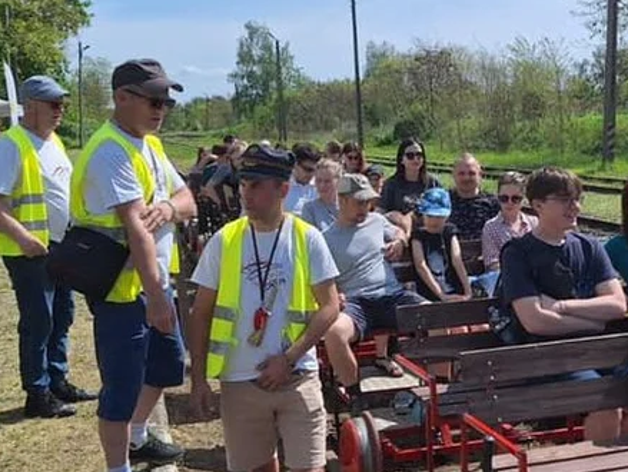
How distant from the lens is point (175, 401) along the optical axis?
279 inches

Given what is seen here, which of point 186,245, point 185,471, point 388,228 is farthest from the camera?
point 186,245

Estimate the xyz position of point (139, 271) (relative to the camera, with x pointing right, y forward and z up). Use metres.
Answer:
(-0.74, 4.35, -0.15)

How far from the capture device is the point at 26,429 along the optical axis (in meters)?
6.25

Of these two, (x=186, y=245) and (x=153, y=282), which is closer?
(x=153, y=282)

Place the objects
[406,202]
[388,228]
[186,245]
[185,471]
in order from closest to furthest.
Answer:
[185,471] → [388,228] → [406,202] → [186,245]

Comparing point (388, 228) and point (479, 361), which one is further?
point (388, 228)

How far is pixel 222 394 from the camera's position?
12.8 ft

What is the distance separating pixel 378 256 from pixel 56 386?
2304 mm

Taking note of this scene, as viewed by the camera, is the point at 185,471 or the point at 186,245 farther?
the point at 186,245

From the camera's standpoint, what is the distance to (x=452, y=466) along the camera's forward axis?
5464 millimetres

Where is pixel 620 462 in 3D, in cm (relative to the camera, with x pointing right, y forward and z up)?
(105, 340, -78)

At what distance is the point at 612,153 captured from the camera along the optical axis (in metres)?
26.1

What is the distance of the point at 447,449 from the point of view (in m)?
5.12

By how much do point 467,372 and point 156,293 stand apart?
1.42 metres

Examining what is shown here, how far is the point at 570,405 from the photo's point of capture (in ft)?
12.6

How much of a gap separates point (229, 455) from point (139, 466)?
172 cm

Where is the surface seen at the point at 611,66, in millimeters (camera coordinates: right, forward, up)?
(7293, 23906, 4153)

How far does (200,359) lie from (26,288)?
8.36 ft

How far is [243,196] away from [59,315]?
3295mm

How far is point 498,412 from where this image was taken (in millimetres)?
3757

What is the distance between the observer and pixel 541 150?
3385 cm

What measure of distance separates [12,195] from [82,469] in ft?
5.41
